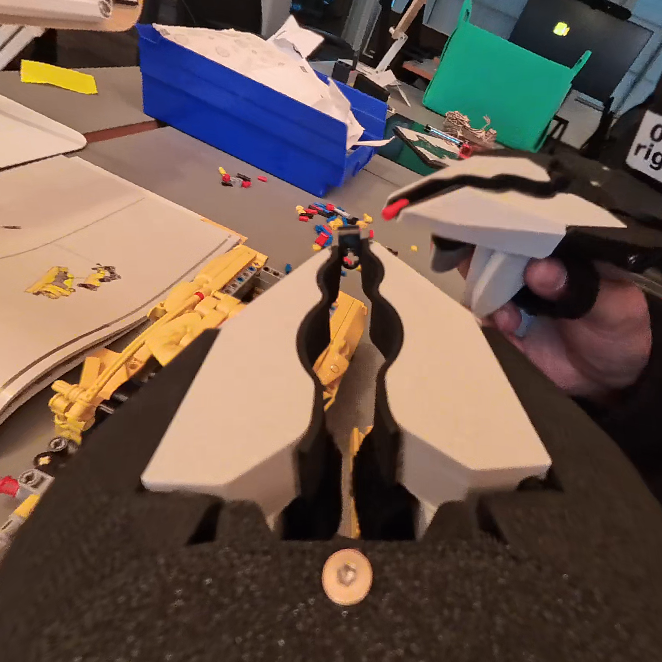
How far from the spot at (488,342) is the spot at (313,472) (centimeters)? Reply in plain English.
From the spot at (313,472) to the spot at (488,342) it is 4.5 centimeters.
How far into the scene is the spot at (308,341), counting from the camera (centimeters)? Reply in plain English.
From where the picture was taken, the spot at (308,341) is about 9.5 centimeters away.
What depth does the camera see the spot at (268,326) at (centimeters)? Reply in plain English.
Along the camera's viewing axis, the spot at (268,326) is 9.7 centimeters out.
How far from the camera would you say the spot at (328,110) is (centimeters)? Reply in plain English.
The depth of the spot at (328,110) is 53.6 centimeters.
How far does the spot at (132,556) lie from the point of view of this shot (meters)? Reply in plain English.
Relative to the camera, the spot at (132,556) sits at a depth of 0.060 meters.
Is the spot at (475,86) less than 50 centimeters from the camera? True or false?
False
